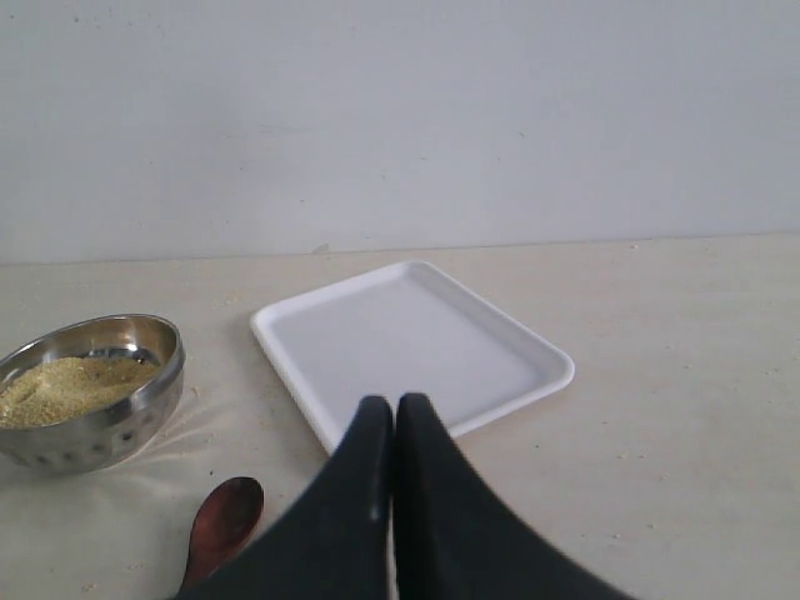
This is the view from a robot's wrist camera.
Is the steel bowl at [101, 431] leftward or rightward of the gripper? Left
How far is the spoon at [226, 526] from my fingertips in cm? 29.4 centimetres
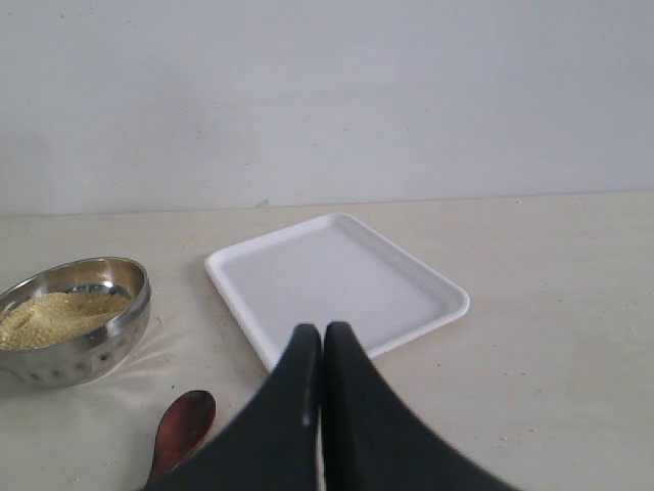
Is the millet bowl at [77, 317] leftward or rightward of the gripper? Left
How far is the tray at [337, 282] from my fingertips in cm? 40.9 centimetres
